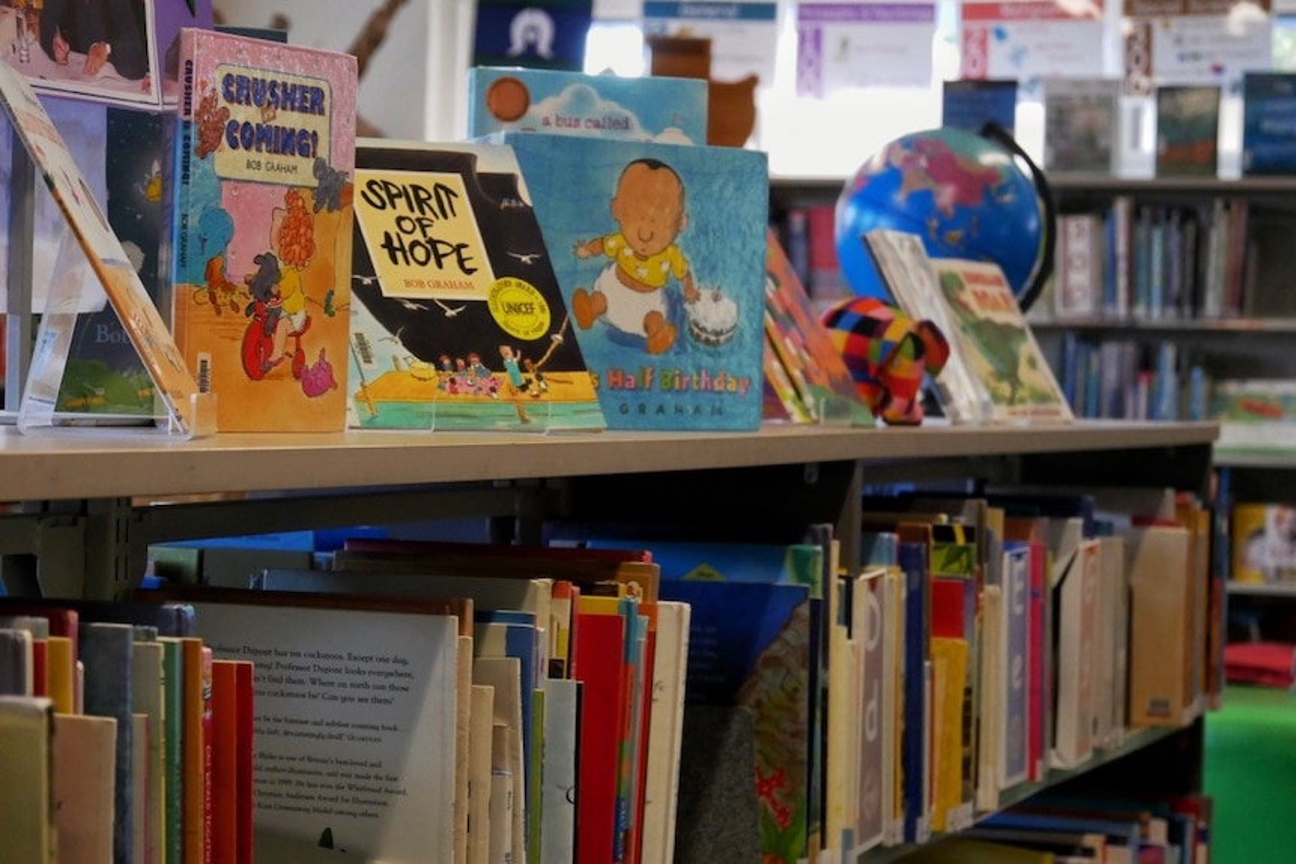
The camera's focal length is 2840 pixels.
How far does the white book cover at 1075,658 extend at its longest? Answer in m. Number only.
0.25

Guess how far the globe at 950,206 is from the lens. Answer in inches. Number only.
140

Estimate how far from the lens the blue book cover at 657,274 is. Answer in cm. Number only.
244

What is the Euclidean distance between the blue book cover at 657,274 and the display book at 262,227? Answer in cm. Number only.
48

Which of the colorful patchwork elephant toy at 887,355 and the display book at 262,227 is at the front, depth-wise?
display book

